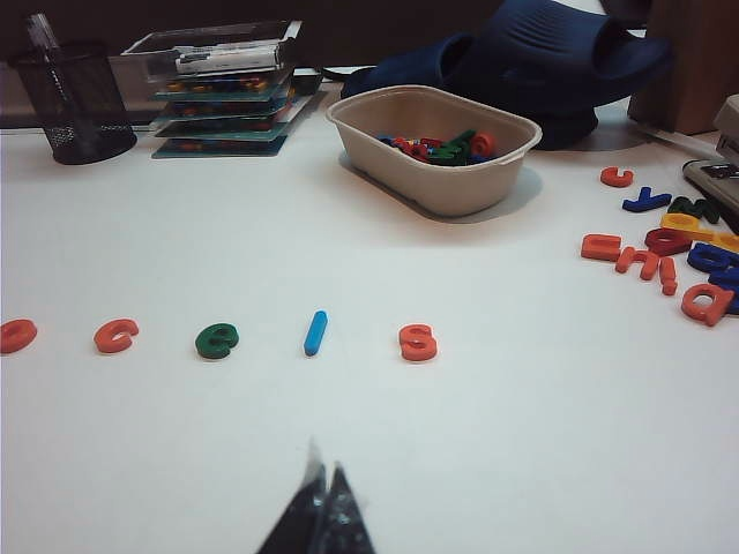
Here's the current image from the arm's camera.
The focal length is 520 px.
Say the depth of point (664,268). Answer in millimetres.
324 mm.
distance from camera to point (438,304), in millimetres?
319 mm.
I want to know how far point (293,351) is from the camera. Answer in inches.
11.6 in.
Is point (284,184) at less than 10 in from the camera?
No.
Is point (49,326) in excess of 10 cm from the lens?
Yes.
